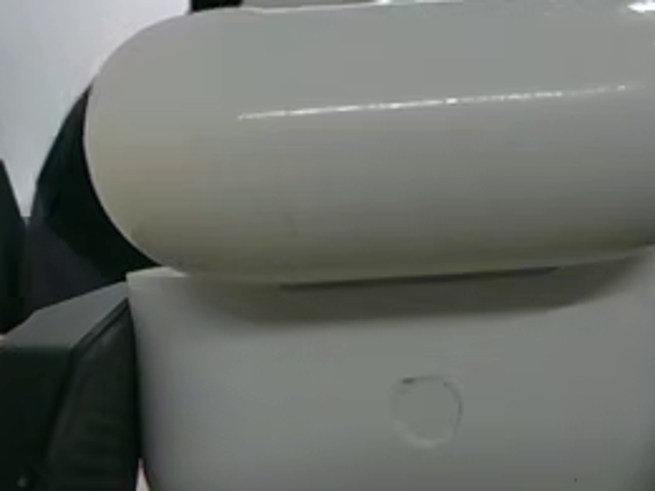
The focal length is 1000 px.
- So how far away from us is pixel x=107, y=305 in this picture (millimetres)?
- Around 91 millimetres
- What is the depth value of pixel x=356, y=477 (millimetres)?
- Around 86 millimetres
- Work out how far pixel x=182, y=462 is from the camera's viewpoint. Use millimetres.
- Around 88 millimetres
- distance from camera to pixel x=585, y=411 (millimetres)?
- Around 85 millimetres
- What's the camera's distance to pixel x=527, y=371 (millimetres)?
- Around 86 millimetres
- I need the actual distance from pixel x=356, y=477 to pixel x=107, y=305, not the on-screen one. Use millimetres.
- Around 27 millimetres
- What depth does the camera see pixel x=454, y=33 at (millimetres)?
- Around 82 millimetres
